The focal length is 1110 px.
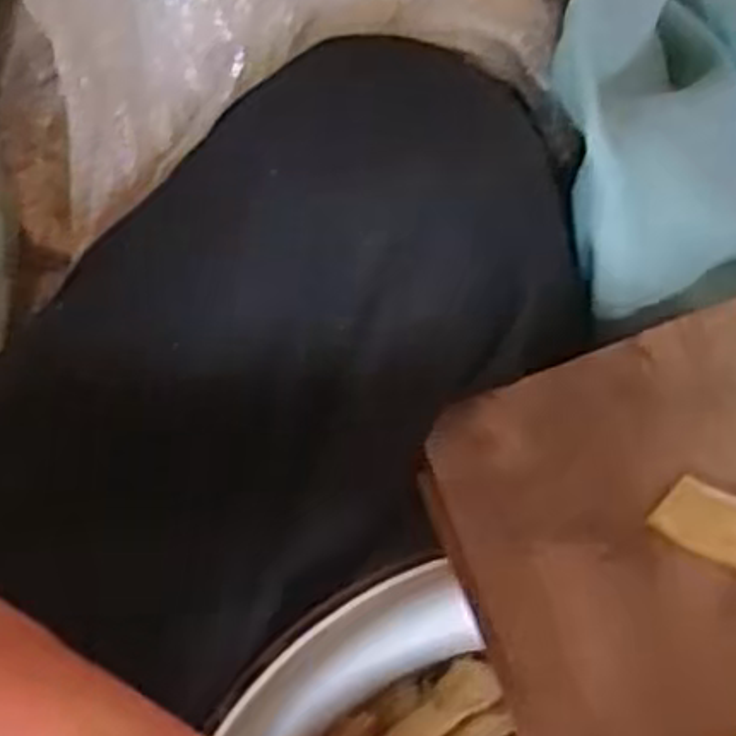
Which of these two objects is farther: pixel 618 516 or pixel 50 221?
pixel 50 221

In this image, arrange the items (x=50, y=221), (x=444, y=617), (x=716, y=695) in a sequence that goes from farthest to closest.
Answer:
(x=444, y=617), (x=50, y=221), (x=716, y=695)

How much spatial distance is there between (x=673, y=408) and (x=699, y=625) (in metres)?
0.078

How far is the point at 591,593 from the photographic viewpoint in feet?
1.320

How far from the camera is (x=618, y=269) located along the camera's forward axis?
1.411 ft

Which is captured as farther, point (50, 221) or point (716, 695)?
point (50, 221)

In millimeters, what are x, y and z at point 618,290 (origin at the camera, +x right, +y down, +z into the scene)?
(100, -31, 442)

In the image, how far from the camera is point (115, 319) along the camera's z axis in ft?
1.304

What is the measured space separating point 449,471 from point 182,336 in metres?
0.110

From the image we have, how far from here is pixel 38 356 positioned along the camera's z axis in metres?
0.403

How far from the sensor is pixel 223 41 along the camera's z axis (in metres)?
0.403

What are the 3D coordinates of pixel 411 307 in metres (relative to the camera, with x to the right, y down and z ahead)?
(0.015, -0.021, 0.390)

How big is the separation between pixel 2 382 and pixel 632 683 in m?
0.250

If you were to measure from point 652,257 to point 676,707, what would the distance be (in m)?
0.165

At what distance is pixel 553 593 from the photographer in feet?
1.326

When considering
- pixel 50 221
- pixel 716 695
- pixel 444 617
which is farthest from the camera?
pixel 444 617

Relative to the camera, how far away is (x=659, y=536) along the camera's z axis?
0.403 metres

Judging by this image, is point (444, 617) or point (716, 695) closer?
point (716, 695)

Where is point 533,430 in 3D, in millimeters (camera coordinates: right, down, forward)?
(62, 23, 417)

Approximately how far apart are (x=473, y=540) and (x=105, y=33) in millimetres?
228

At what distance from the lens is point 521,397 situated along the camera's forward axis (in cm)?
42.2

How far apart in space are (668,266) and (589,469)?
0.091 metres

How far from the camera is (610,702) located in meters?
0.397
